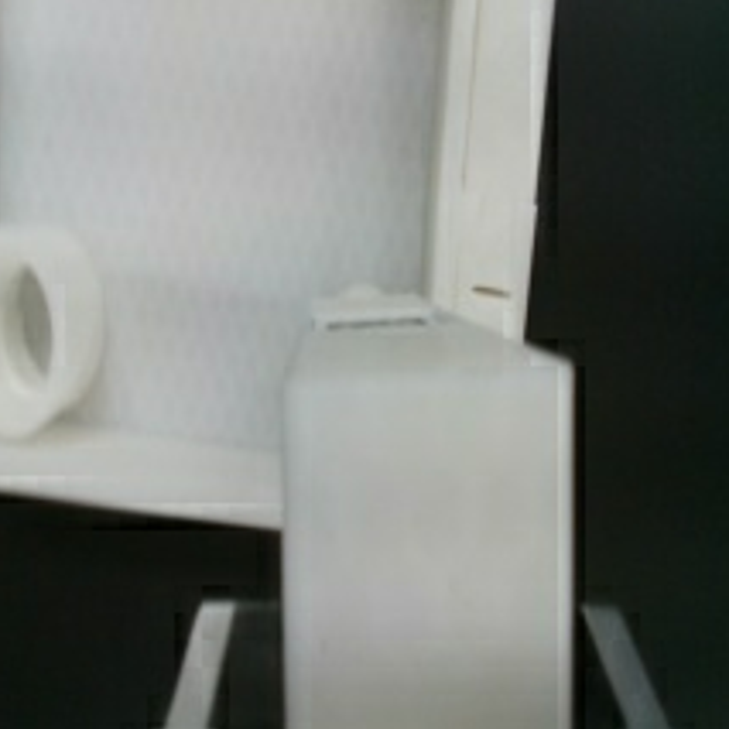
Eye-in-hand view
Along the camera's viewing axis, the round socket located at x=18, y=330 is 17.9 centimetres out.
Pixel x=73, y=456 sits 16.6 centimetres from the camera.
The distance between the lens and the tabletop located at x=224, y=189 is 17.9 centimetres.
